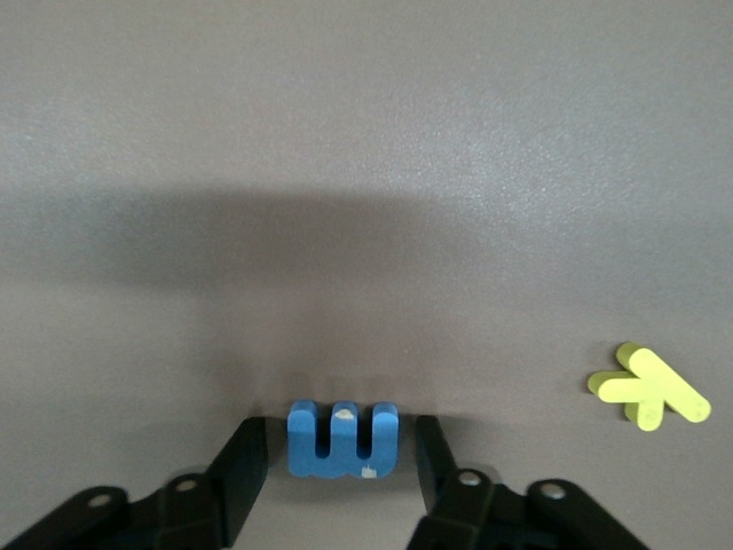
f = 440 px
Camera-to-point (24, 141) range? Reply in plain English.
Point (24, 141) has a depth from the camera of 136 millimeters.
Point (529, 75) closer than 90 millimeters to the lens? True or false?
false
How far does the yellow letter at (648, 386) lie from the point of view of this shot? Reply in plain English.
Along the camera's viewing axis, the yellow letter at (648, 386) is 141 millimeters out.
At what distance from the camera does the blue letter at (341, 439) appear? Reply in plain English.
The distance from the camera to the blue letter at (341, 439) is 144 millimeters.
Is point (162, 391) less than 80 millimeters away from where the picture was taken? True or false?
false
camera to point (444, 36) distance pls
Reply in plain English.
From the viewpoint of this photo, point (444, 36) is 131 millimeters away.
